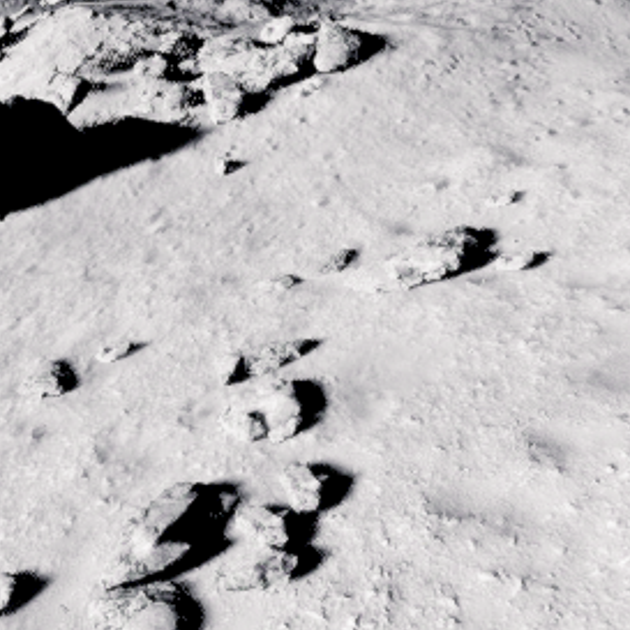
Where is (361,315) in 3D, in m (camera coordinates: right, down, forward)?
(0.63, 0.06, 10.04)

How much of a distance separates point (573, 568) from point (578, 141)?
1051 cm

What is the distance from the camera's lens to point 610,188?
1177cm

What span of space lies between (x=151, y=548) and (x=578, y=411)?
4.16 m

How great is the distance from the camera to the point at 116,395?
9.72m

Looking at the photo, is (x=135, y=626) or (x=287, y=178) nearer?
(x=135, y=626)

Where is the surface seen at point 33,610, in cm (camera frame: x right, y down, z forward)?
(-257, 270, 646)

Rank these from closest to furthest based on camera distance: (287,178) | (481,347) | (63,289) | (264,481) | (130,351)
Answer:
1. (264,481)
2. (481,347)
3. (130,351)
4. (63,289)
5. (287,178)

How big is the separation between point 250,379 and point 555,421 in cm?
386

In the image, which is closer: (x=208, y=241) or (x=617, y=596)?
(x=617, y=596)

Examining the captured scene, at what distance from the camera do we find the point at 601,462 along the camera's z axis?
6173 millimetres

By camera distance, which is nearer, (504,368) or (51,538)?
(51,538)

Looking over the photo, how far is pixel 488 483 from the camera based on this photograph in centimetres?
636

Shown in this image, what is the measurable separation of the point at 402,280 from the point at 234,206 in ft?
19.5

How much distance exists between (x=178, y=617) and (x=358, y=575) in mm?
1514

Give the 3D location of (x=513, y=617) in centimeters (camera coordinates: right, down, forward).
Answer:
(144, 218, 499)

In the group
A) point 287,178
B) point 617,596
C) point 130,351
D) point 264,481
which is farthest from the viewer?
point 287,178

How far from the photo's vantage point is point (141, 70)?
2148 centimetres

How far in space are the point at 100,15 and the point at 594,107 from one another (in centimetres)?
1809

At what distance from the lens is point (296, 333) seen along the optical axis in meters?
10.0

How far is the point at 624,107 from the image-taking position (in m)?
15.3

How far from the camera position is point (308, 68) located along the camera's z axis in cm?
2103

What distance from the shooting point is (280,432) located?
25.7 ft
